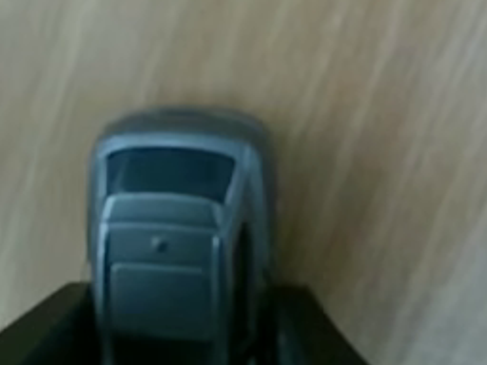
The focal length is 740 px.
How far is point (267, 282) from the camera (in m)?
0.114
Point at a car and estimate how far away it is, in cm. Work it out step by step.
Location: (179, 175)
Edges: (97, 321), (257, 326)
Size in pixels = √((257 − 97)² + (326 − 321)²) = 160 px
Real size ≈ 2.3 cm
Distance from the camera = focal length × real size / size in pixels = 740 × 2.3 / 160 = 10.6 cm
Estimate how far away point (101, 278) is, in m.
0.104
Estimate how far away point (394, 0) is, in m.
0.119
